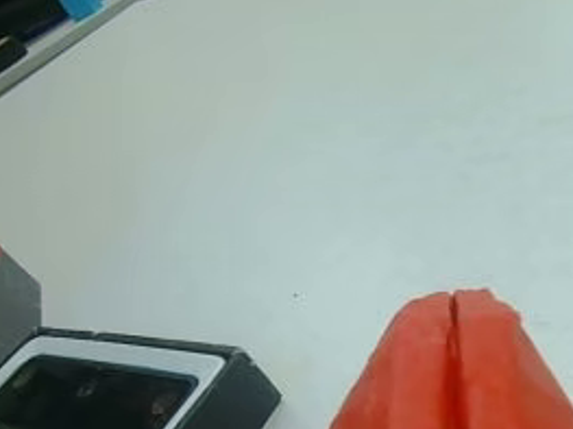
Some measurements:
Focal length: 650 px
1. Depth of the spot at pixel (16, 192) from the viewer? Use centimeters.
Roughly 51.2cm
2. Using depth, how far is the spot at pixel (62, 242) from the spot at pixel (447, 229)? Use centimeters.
Roughly 23.9cm
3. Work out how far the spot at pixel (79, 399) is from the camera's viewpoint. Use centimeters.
Roughly 20.0cm
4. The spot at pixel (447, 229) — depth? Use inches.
Roughly 8.4in
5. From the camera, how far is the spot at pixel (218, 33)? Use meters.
Roughly 0.606m
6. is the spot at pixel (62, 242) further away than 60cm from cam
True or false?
False
